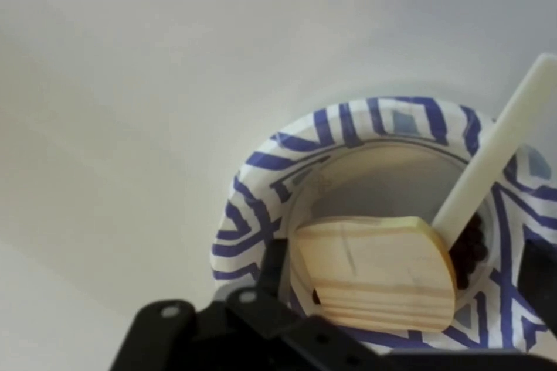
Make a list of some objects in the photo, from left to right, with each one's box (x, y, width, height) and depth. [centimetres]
wooden block: [291, 217, 164, 114], 19.3 cm
dark brown bean: [472, 243, 16, 18], 20.5 cm

